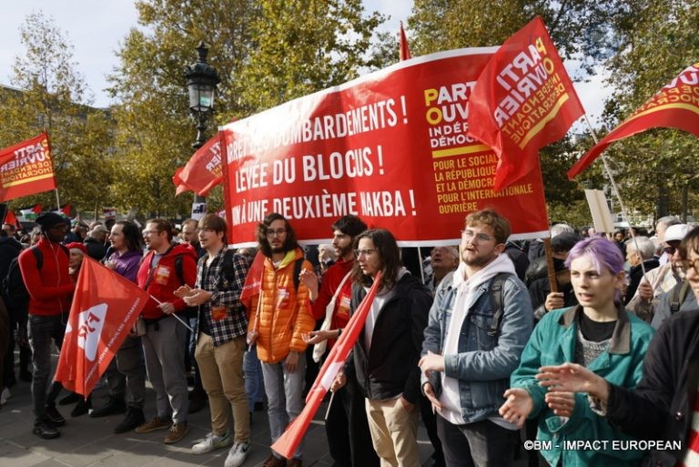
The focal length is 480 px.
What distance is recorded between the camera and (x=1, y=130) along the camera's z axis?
1833 centimetres

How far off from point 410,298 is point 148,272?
2798 mm

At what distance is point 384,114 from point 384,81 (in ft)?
0.76

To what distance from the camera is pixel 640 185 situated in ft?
50.2

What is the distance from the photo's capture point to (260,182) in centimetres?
421

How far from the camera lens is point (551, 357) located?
2.09m

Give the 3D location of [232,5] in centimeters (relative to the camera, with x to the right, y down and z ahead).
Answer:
(-509, -995, 2106)

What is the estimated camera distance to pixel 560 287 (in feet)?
12.0

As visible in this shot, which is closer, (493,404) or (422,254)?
(493,404)

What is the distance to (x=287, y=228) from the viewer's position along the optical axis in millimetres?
3848

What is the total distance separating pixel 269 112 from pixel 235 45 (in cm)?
1908

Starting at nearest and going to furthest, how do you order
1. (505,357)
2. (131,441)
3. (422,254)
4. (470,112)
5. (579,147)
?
(505,357) < (470,112) < (131,441) < (422,254) < (579,147)

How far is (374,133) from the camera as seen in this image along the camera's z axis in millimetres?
3496

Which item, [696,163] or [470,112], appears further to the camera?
[696,163]

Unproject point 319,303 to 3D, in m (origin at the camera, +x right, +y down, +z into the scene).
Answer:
(-0.25, 0.57, 3.90)

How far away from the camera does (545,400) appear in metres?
1.86

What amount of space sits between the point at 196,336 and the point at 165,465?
3.51 feet

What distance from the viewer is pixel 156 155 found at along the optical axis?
2075 centimetres

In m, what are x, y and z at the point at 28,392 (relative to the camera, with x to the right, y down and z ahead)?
(-4.09, 2.03, 6.16)

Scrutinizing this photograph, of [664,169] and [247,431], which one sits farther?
[664,169]

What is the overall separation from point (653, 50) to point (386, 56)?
28.7 ft

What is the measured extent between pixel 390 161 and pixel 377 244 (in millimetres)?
665

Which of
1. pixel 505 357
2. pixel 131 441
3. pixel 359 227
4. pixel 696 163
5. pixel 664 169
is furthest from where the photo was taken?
pixel 664 169
